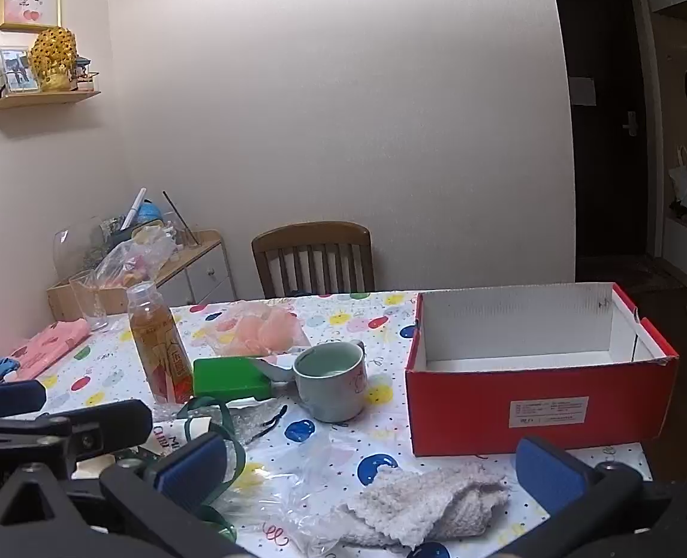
* **pixel (251, 549) depth (from camera) (m):** 0.35
* **pixel (251, 549)–pixel (55, 318) distance (m):** 1.12
* **sensor-to-pixel (328, 84) distance (m):** 1.39
* **pixel (90, 402) depth from viewpoint (m):** 0.66
* **foreground pick, pixel (674, 311) vs pixel (252, 469):** pixel (252, 469)
* **pixel (55, 318) depth from viewpoint (m):** 1.14
* **pixel (675, 502) camera distance (m):** 0.06
* **3D dist pixel (90, 402) to pixel (674, 311) (m):** 2.66
